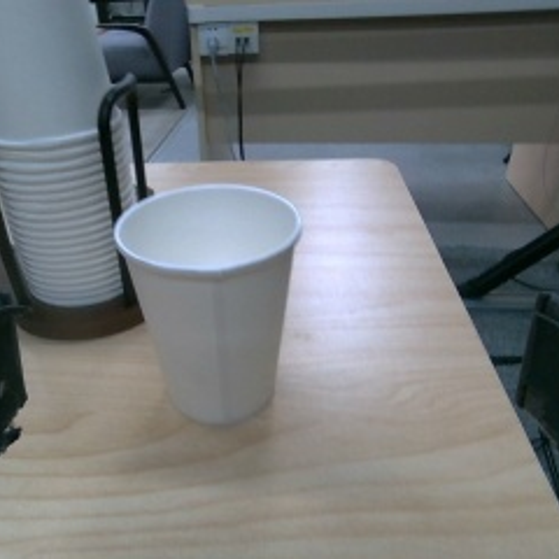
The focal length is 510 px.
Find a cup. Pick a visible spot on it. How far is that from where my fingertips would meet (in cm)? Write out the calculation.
Where the fingertips would meet: pixel (266, 318), depth ≈ 11.2 cm
Cup: pixel (206, 238), depth ≈ 24.5 cm
Forward = object depth − fingertip depth = 24.5 − 11.2 = 13.3 cm
Right of the fingertips ≈ -1.9 cm
Down from the fingertips ≈ -2.9 cm
Total distance = √(forward² + right² + down²) = √(13.3² + (-1.9)² + (-2.9)²) = 13.7 cm
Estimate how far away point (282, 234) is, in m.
0.215
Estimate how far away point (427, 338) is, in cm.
27.5
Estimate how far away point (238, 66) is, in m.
1.465
